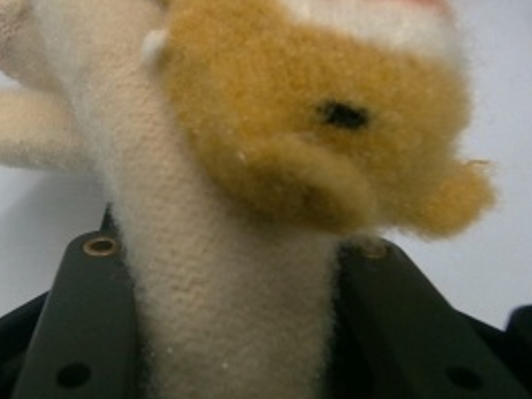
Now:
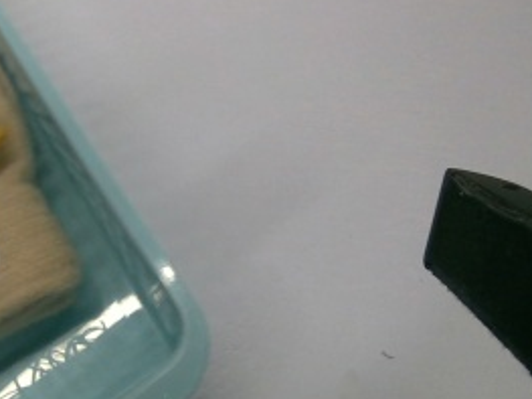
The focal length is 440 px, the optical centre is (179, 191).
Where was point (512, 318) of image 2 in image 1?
on the gripper
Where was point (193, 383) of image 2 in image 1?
out of view
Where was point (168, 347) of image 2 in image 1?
out of view
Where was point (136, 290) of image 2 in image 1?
out of view
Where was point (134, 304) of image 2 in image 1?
out of view
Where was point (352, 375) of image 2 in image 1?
out of view
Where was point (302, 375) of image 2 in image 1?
out of view
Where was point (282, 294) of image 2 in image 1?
out of view
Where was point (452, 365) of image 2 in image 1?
out of view
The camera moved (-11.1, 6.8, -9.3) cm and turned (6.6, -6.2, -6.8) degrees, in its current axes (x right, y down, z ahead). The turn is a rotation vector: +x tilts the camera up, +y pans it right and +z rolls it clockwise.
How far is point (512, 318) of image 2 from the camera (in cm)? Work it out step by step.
Same point in image 1: it moves with the camera, so can't triangulate
Depth ≈ 6.8 cm
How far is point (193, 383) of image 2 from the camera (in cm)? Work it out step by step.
Same point in image 1: out of view, so can't triangulate
Depth ≈ 11.6 cm
